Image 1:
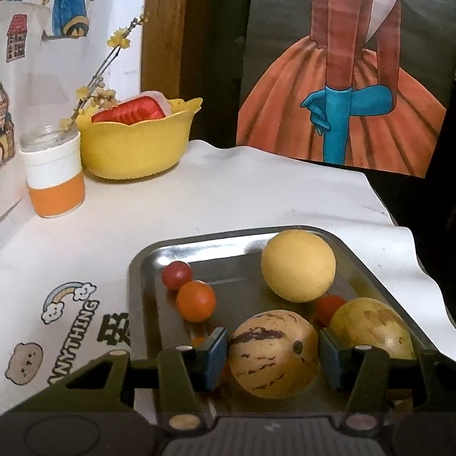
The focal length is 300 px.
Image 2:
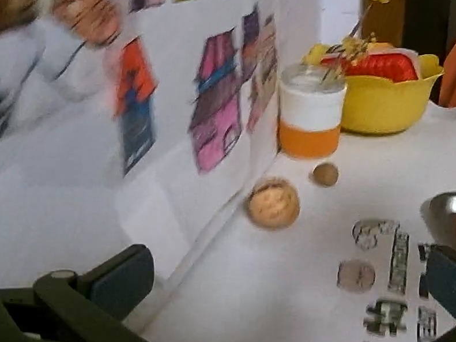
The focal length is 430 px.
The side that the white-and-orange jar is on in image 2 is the right.
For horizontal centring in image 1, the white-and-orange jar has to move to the right.
